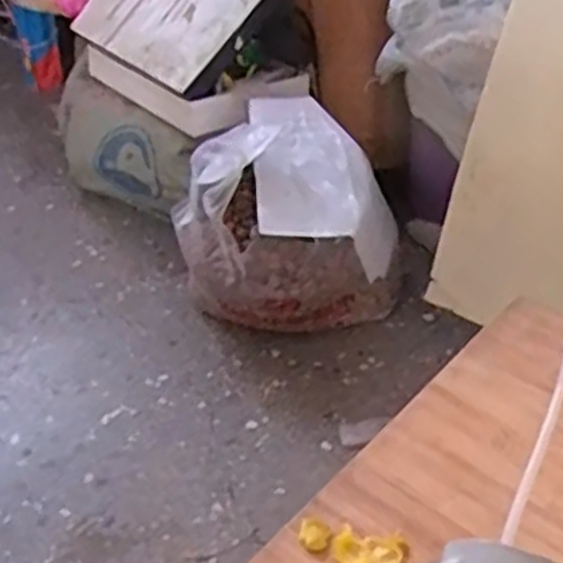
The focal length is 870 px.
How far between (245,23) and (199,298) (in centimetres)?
44.1

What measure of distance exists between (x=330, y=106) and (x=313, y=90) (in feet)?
0.141

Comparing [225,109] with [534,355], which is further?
[225,109]

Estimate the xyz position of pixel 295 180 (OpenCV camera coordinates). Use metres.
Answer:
(0.020, -0.141, 1.220)

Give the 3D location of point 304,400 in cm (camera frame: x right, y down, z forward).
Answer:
(3.3, 16.4, 118.9)

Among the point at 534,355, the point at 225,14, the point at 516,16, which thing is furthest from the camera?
the point at 225,14

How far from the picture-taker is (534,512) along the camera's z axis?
52.0cm

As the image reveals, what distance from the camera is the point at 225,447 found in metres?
1.128

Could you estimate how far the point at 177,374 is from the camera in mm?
1249

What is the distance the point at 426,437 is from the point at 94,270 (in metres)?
0.981

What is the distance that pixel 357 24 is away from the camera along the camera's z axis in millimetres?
1448

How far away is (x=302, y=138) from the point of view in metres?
1.296

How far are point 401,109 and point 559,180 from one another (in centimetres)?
35.9

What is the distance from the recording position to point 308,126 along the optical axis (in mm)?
1315

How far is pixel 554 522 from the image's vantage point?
517mm

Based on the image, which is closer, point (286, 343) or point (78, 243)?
point (286, 343)

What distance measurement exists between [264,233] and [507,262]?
0.340 metres

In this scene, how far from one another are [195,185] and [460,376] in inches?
28.23

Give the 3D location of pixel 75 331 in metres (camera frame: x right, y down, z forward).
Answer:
(-0.315, 0.078, 1.346)

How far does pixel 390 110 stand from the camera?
1.430 meters

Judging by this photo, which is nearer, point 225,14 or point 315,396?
point 315,396

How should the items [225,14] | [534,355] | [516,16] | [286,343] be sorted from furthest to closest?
1. [225,14]
2. [286,343]
3. [516,16]
4. [534,355]

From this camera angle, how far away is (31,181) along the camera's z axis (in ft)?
5.521
